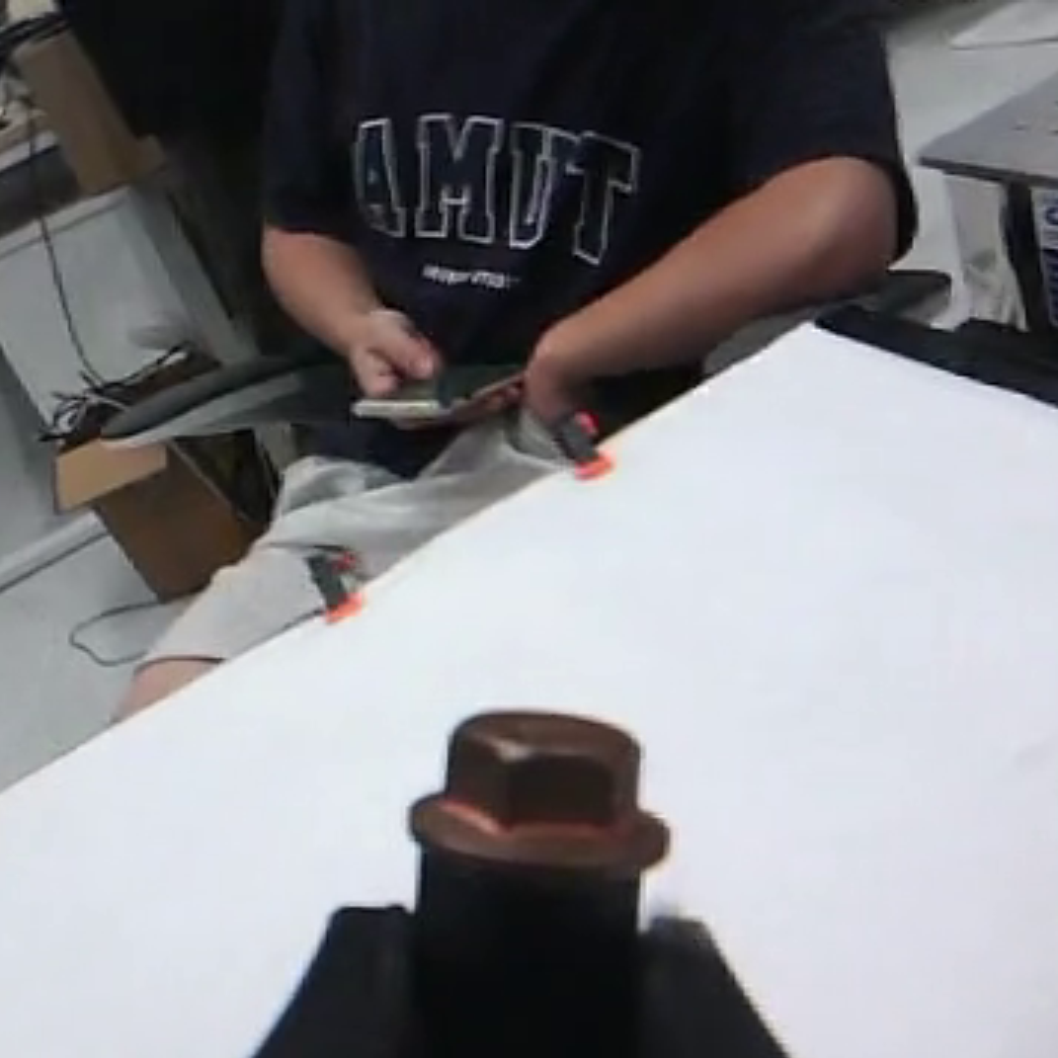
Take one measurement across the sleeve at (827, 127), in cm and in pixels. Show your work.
Physical size ~ 10.3 cm
Edges: (730, 127), (896, 127)
Apparent size = 896 - 730 = 166 px
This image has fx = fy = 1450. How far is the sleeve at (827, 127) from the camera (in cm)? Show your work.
Distance = focal length * physical size / apparent size = 1450 * 10.3 / 166 = 90.0 cm
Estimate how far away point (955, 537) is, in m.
0.522
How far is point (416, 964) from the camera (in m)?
0.112
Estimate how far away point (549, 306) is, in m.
0.994
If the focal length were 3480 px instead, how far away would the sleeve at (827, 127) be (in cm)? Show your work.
Distance = focal length * physical size / apparent size = 3480 * 10.3 / 166 = 215.9 cm
